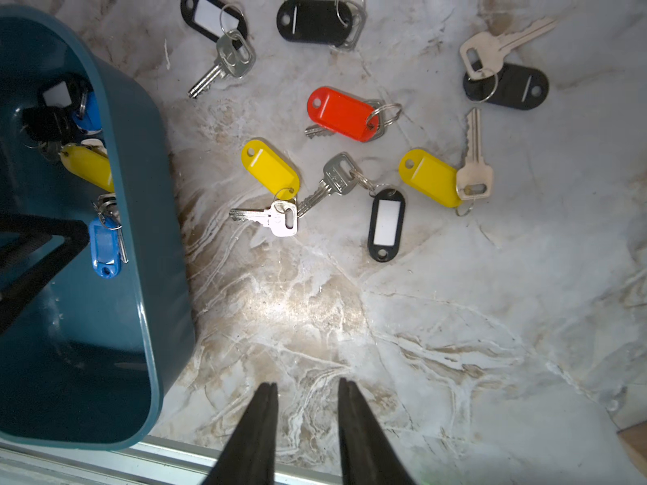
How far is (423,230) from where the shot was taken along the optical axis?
0.194 meters

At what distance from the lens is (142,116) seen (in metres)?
0.163

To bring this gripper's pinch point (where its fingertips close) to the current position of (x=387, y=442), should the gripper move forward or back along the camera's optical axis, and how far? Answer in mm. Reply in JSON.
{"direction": "back", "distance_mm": 26}

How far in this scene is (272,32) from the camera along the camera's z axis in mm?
178

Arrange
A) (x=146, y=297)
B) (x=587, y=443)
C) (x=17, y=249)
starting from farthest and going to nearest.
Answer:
(x=587, y=443) > (x=17, y=249) > (x=146, y=297)

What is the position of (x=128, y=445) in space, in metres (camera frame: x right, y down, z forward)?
(-0.125, 0.122, 0.168)

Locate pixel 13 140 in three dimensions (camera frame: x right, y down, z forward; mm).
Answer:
(-244, -75, 199)

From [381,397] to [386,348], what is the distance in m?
0.040

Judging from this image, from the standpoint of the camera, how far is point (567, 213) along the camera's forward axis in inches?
7.27

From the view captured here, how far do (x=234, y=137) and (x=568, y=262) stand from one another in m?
0.242

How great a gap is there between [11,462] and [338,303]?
0.395 meters

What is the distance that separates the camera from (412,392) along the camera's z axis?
0.716 ft

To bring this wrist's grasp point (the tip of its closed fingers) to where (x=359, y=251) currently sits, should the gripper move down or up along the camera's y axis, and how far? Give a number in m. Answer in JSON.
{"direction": "up", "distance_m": 0.044}

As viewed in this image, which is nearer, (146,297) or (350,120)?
(146,297)

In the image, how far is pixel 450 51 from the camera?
0.565 ft

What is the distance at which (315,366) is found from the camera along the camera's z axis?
0.728 feet

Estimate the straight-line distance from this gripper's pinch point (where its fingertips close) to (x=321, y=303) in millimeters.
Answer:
116

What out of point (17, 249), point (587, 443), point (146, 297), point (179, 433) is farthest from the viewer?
point (179, 433)

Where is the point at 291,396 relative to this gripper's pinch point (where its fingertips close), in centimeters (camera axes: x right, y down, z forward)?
(-2.3, 7.1, 13.4)

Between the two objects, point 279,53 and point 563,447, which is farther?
point 563,447

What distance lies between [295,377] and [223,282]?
94mm

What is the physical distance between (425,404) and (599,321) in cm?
13.0

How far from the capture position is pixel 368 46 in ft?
0.575

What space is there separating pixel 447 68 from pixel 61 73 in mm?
260

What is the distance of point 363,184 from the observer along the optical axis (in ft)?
0.615

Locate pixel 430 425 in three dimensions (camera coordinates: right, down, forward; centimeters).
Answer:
(8.4, 13.6, 22.2)
